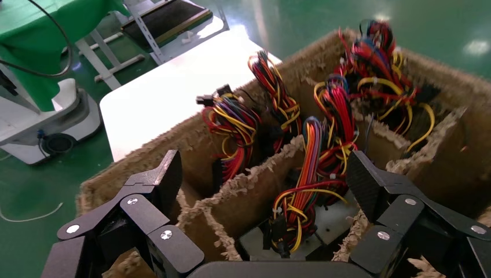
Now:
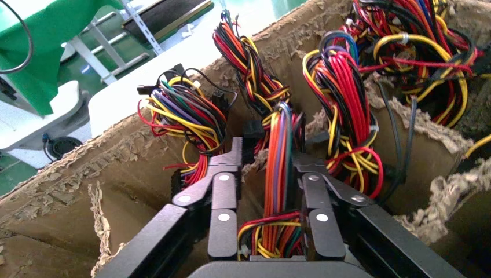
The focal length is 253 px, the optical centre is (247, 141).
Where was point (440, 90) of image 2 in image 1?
[395, 112]
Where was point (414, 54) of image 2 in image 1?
[381, 89]
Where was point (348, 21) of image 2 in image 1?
[341, 60]
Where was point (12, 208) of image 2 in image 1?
[108, 179]
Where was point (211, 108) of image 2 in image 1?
[254, 116]
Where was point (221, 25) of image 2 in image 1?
[260, 61]
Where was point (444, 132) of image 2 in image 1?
[395, 136]
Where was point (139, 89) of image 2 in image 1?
[198, 101]
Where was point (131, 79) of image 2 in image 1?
[141, 82]
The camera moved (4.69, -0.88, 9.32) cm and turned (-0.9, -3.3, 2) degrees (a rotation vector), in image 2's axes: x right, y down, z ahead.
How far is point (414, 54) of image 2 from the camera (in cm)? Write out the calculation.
Match in image 1: (381, 89)
Lens distortion: small
With the camera's turn undone = (381, 89) rotated by (0.9, 3.3, -2) degrees = (399, 78)
Disparity in y = 78 − 54 = 24 px
Pixels from centre = 78 − 141 = -63 px
Depth = (focal length × move down − pixels from centre × move ahead) ÷ disparity = (253 × (-0.88) − (-63) × 9.32) ÷ 24 = (-222.64 − (-587.16)) ÷ 24 = 364.52 ÷ 24 = 15.2 cm
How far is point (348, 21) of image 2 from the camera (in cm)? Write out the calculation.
Match in image 1: (341, 60)
Lens distortion: small
With the camera's turn undone = (341, 60) rotated by (0.9, 3.3, -2) degrees = (355, 50)
Disparity in y = 50 − 21 = 29 px
Pixels from centre = 50 − 141 = -91 px
Depth = (focal length × move down − pixels from centre × move ahead) ÷ disparity = (253 × (-0.88) − (-91) × 9.32) ÷ 29 = (-222.64 − (-848.12)) ÷ 29 = 625.48 ÷ 29 = 21.6 cm
